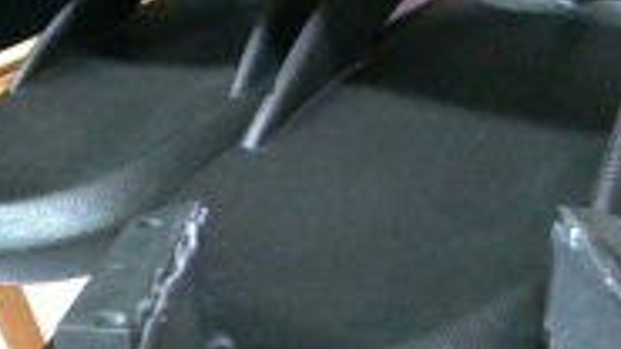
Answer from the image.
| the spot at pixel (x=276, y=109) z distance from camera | 189mm |
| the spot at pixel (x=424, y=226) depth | 139mm |
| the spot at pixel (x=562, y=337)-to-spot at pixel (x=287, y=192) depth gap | 74mm |
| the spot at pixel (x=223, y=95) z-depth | 200mm |
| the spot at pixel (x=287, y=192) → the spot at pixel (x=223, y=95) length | 47mm |
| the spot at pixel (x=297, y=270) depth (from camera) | 131mm |
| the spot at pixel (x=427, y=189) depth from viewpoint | 157mm |
